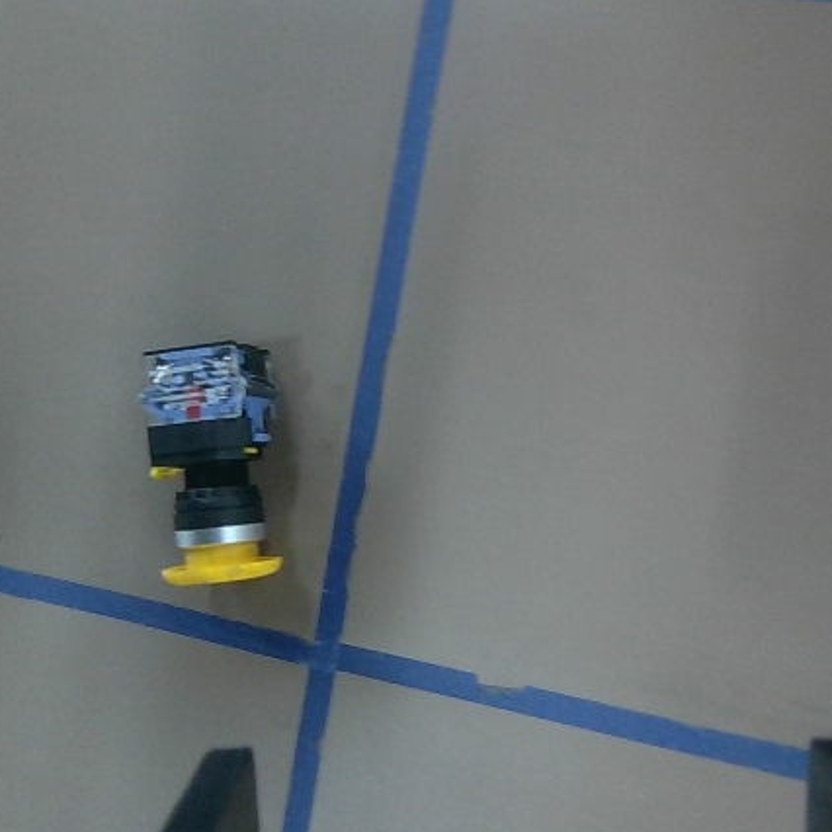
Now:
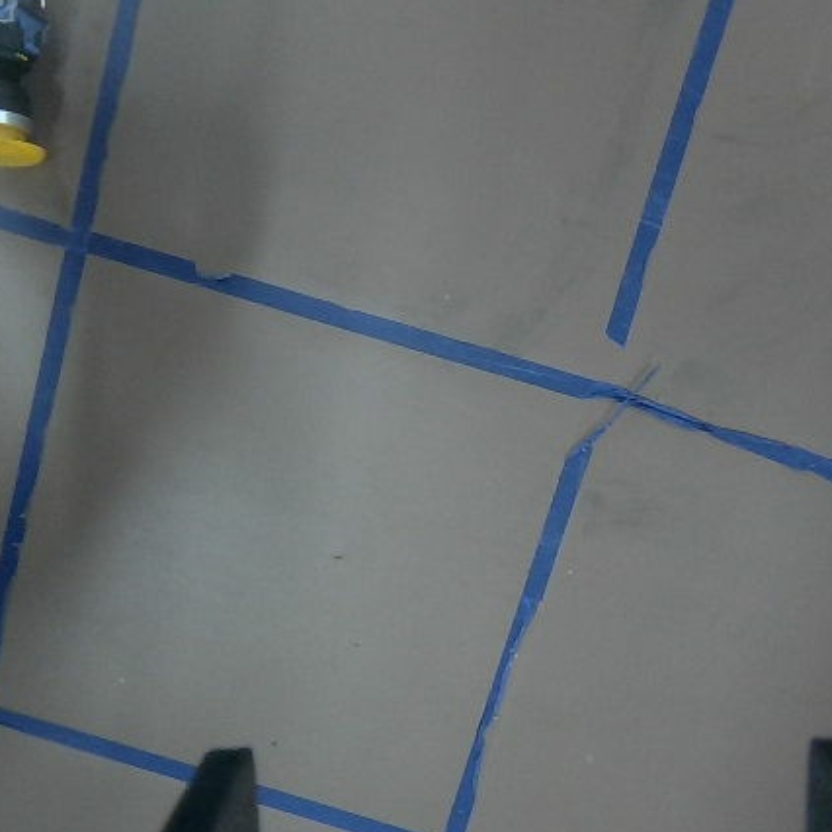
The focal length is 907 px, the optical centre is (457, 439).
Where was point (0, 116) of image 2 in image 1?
[228, 533]
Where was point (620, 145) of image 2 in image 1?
out of view
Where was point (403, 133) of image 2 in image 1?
[748, 487]
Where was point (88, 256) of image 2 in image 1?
[338, 675]
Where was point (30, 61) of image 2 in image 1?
[259, 451]
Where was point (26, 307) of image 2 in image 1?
[266, 742]
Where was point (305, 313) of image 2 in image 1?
[633, 735]
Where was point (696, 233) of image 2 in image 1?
out of view
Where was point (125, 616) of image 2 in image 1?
out of view
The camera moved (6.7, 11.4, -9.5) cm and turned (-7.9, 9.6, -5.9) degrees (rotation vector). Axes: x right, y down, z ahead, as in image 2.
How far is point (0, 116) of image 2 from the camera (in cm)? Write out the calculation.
Same point in image 1: (228, 533)
Lens distortion: small
Without the rotation = (228, 533) rotated by (7.9, -9.6, 5.9) degrees = (56, 376)
Parallax in y = 376 − 116 = 260 px
Pixels from centre = 376 − 439 = -63 px
Depth = (focal length × move down − pixels from centre × move ahead) / parallax = (907 × 11.4 − (-63) × (-9.5)) / 260 = (10339.8 − 598.5) / 260 = 9741.3 / 260 = 37.5 cm
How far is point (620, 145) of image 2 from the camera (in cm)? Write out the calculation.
Same point in image 1: out of view, so can't triangulate
Depth by eye ≈ 38.9 cm
